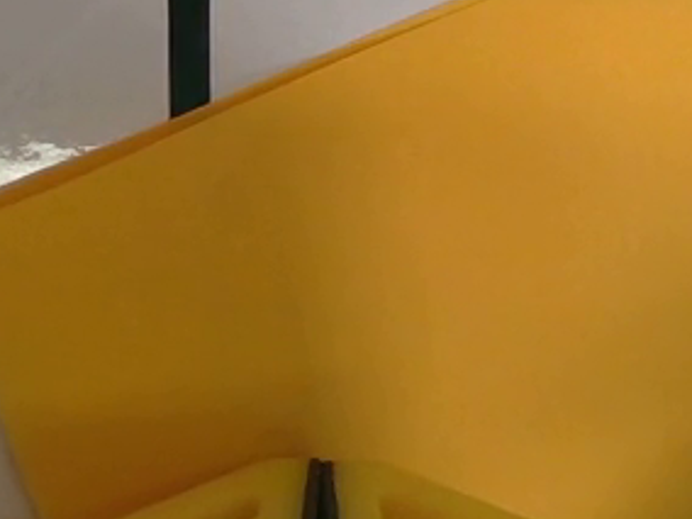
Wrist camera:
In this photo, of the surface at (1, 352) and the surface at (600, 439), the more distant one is the surface at (600, 439).
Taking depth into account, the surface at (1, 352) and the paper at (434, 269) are 4.5 centimetres apart.
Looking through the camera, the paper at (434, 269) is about 10.2 centimetres away.
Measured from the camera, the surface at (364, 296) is 9.8 centimetres away.
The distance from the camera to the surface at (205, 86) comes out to 8.5 centimetres.
